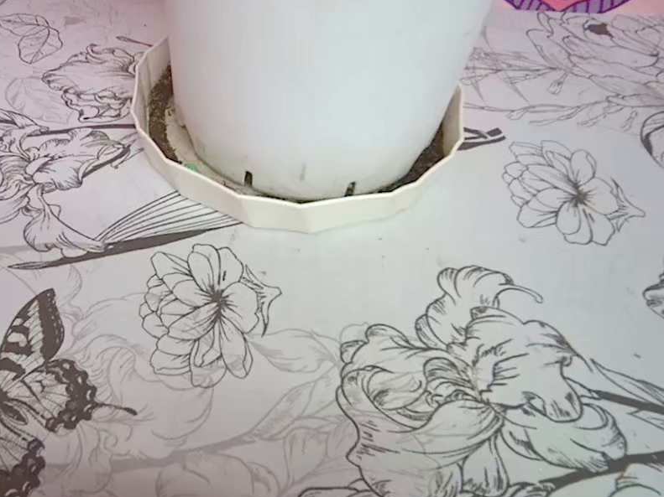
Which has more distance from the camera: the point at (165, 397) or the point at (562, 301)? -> point at (562, 301)
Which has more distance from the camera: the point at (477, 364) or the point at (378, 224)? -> point at (378, 224)
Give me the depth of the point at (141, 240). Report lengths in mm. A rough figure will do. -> 233
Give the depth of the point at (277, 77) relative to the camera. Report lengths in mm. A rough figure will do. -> 213
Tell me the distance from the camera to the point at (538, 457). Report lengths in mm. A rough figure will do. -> 206
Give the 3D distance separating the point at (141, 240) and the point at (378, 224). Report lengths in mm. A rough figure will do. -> 105
